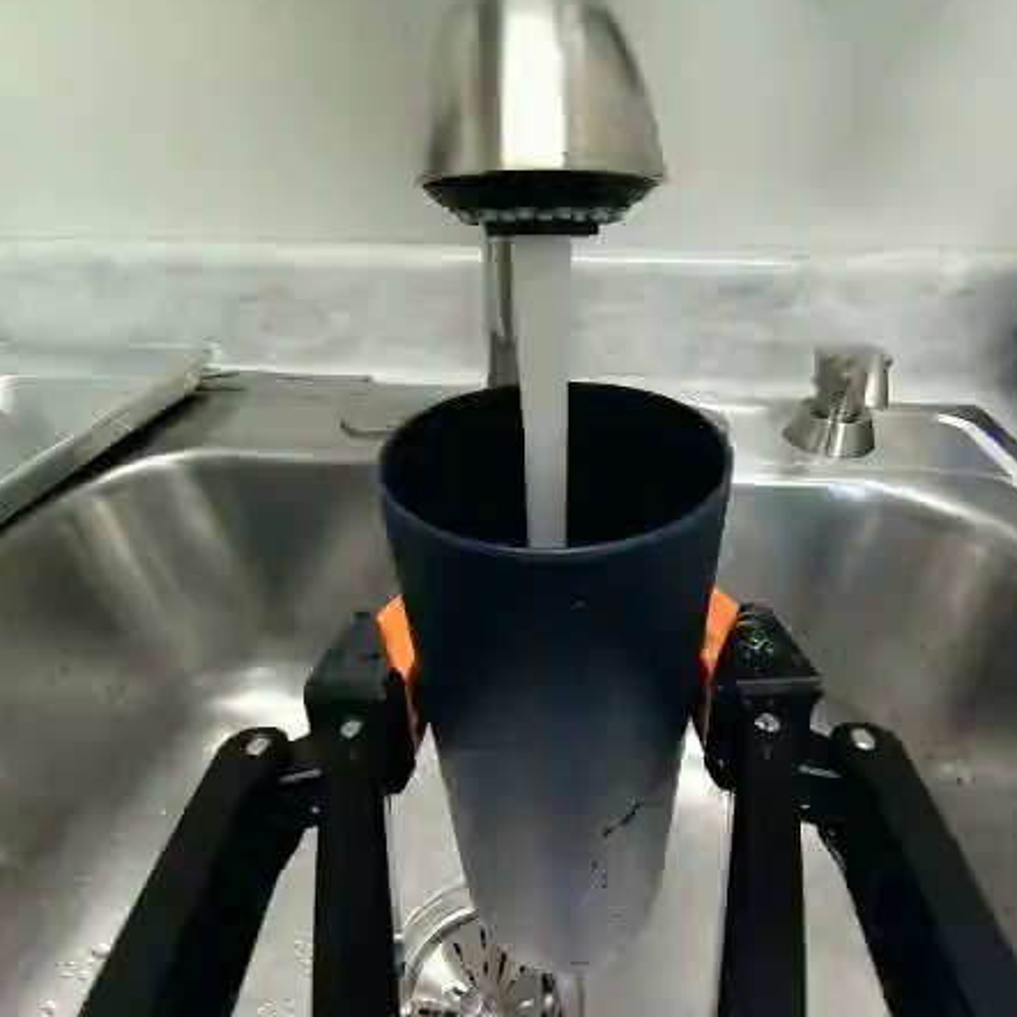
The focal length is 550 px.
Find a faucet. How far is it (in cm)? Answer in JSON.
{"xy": [541, 141], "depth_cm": 9.8}
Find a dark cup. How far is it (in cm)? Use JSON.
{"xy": [557, 654], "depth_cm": 9.8}
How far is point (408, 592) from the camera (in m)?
0.110
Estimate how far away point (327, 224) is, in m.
0.415
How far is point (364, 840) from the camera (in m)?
0.100
